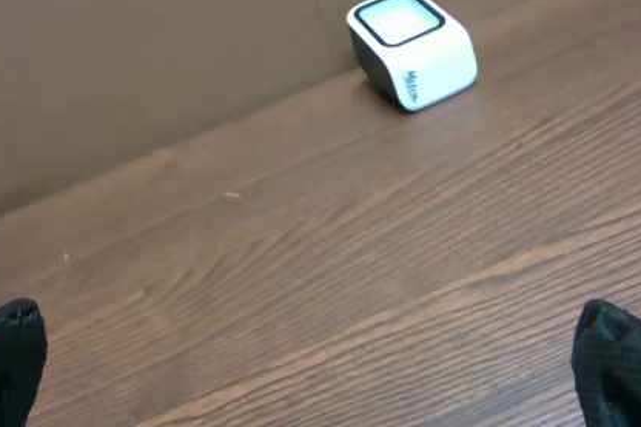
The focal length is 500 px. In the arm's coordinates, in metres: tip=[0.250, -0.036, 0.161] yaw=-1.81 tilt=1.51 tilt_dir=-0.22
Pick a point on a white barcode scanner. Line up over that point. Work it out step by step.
White barcode scanner: at (415, 51)
Spot straight below the gripper: below the image
Offset right in the image: about 0.079 m
Offset up in the image: about 0.399 m
Image right, in the arm's axes = (cos(yaw), sin(yaw)) = (cos(-1.81), sin(-1.81)) = (-0.237, -0.972)
Image up, in the arm's axes = (-sin(yaw), cos(yaw)) = (0.972, -0.237)
Move = offset right * image right + offset up * image up = 0.079 * (-0.237, -0.972) + 0.399 * (0.972, -0.237) = (0.369, -0.171) m
Target = tip + move = (0.250, -0.036) + (0.369, -0.171) = (0.619, -0.207) m
Length of the move = sqrt(0.369^2 + (-0.171)^2) = 0.407 m
Lined up to begin with (within 0.02 m)? 0.407 >= 0.02, so no
